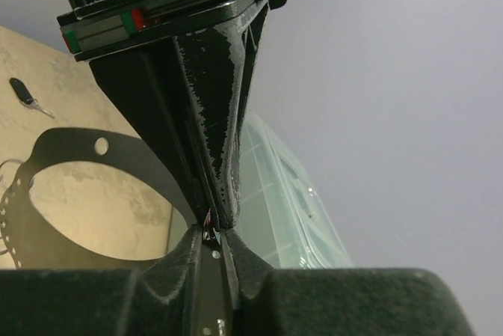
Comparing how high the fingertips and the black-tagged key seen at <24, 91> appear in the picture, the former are lower.
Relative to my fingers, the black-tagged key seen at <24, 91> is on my left.
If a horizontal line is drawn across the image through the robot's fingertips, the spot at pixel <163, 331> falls below it.
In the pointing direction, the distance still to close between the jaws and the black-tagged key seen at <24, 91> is 337 mm.
